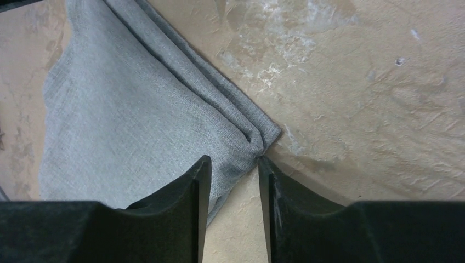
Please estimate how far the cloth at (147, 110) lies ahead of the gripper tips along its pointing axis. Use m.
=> 0.066
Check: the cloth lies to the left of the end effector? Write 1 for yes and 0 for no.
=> 1
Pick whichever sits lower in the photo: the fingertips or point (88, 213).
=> point (88, 213)
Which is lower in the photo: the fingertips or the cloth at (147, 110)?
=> the fingertips
